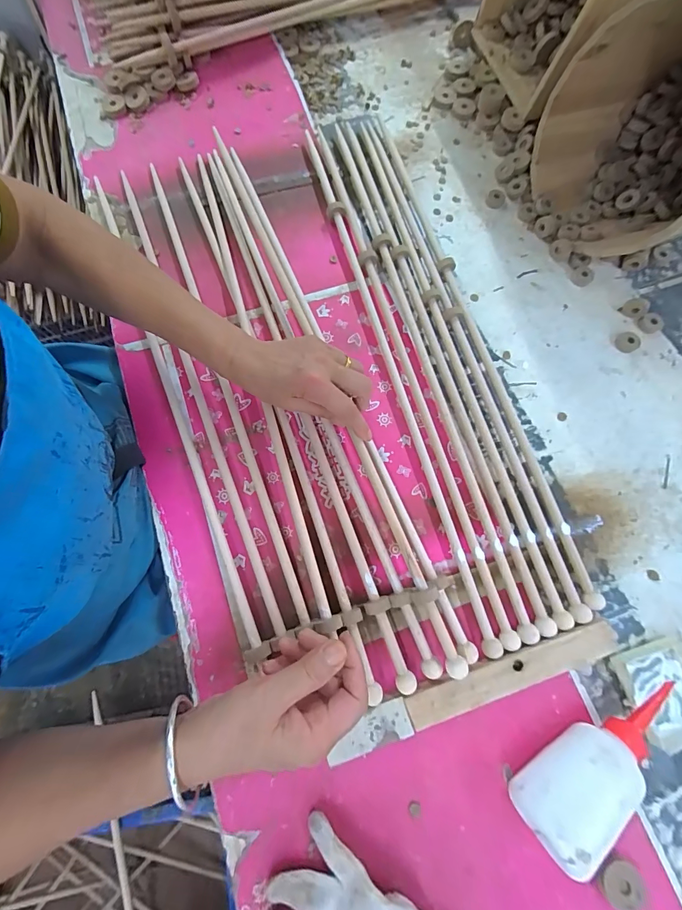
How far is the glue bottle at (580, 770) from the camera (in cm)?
31.3
